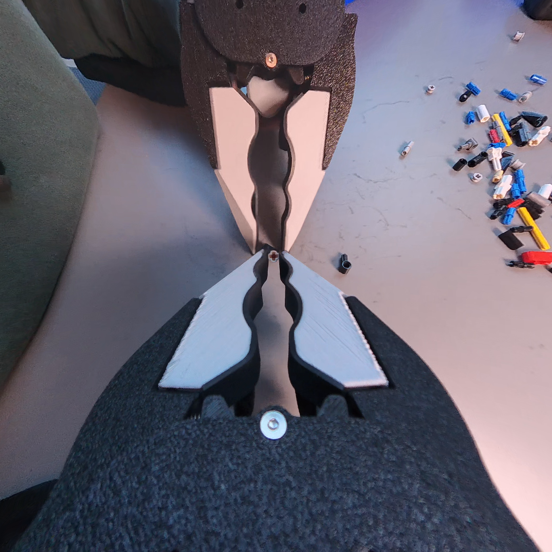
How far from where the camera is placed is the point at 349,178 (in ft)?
0.694

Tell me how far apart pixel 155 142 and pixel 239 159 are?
0.135 metres

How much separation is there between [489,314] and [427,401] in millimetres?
162

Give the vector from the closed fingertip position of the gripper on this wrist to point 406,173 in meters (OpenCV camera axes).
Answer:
(0.120, -0.080, 0.061)

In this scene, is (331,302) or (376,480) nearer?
(376,480)

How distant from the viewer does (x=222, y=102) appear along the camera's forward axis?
129 mm

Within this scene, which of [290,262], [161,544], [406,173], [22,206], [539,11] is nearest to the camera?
[161,544]

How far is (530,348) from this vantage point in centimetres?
16.3

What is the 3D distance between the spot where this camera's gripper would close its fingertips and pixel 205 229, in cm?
7.5

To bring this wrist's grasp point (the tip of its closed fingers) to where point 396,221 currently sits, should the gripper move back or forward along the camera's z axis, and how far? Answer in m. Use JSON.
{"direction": "forward", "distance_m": 0.044}

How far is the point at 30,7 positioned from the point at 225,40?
241mm

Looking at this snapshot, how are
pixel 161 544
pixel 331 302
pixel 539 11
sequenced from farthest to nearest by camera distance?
pixel 539 11, pixel 331 302, pixel 161 544

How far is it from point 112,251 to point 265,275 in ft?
0.457

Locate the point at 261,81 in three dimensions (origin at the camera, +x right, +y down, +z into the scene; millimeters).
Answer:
(-9, -118, 140)

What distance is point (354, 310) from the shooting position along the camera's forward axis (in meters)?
0.089

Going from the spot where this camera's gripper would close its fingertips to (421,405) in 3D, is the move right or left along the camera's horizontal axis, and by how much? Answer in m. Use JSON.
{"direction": "right", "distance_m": 0.037}

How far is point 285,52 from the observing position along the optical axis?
0.119 meters

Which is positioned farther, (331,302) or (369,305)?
(369,305)

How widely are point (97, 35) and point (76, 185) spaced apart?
16.3 cm

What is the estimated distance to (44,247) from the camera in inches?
6.46

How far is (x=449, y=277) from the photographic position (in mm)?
181

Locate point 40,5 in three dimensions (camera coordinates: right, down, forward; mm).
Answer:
(-206, -237, 203)

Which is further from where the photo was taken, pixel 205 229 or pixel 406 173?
pixel 406 173

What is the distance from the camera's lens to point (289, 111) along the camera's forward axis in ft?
0.438

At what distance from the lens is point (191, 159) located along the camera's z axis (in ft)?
0.710

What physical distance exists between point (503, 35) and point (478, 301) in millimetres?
352

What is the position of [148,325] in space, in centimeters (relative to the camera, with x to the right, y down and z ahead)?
(-9.2, 3.5, 16.7)
